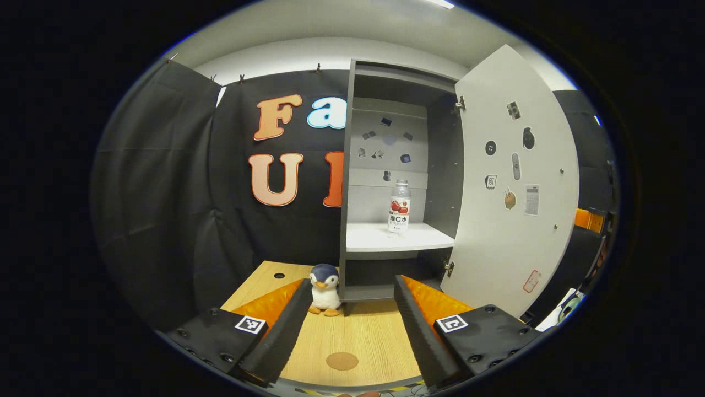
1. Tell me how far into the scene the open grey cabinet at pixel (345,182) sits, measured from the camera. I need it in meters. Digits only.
0.421
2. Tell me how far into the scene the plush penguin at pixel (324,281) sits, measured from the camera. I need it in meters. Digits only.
0.508
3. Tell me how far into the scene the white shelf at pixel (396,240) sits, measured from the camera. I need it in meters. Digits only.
0.507
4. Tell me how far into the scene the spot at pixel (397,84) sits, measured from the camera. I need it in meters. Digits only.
0.469
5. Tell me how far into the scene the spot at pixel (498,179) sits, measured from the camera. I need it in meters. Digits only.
0.310
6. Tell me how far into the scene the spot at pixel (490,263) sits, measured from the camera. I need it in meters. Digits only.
0.306
